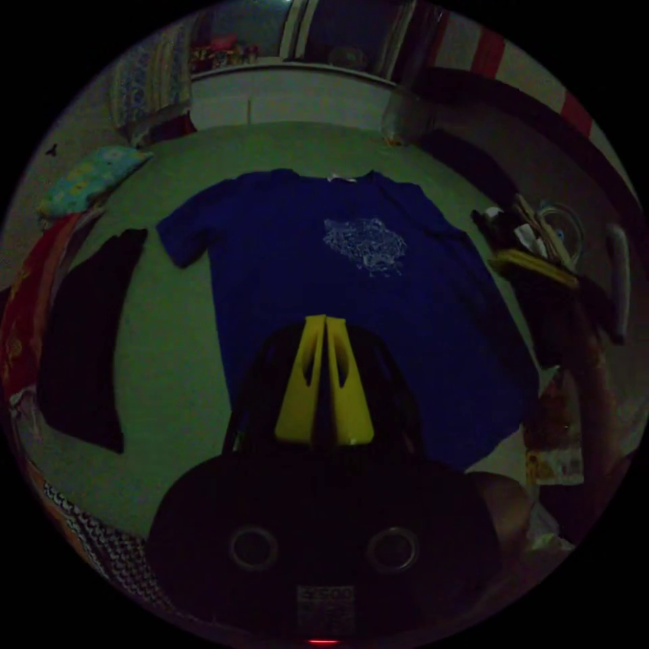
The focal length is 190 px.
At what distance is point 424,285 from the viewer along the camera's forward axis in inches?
9.54

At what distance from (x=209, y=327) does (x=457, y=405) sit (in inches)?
11.63

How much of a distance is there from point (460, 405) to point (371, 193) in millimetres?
394

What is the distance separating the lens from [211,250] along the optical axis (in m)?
0.206

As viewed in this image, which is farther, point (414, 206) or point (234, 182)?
point (414, 206)

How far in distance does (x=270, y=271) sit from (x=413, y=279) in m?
0.189

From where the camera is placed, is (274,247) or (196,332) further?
(274,247)

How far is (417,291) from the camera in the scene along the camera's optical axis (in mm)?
236

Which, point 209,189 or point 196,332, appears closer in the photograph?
point 196,332

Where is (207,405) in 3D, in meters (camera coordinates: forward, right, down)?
(0.152, -0.113, 0.072)

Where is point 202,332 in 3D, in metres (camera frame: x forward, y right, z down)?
(0.172, -0.128, 0.003)

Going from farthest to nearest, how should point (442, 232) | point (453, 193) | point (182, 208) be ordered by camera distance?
point (453, 193)
point (442, 232)
point (182, 208)

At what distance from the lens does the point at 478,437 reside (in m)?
0.179

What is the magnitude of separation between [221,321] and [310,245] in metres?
0.146

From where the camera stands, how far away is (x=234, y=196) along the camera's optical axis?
9.93 inches

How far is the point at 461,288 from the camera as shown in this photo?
0.256 m

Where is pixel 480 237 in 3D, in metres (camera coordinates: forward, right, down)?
(0.343, 0.377, -0.226)

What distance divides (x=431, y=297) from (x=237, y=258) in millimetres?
258

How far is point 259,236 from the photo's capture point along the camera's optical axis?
0.226m

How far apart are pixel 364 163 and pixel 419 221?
0.931ft

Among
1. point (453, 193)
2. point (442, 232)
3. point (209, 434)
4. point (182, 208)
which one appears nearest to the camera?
point (209, 434)

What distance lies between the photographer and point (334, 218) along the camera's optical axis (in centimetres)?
26.6

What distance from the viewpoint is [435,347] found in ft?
0.688
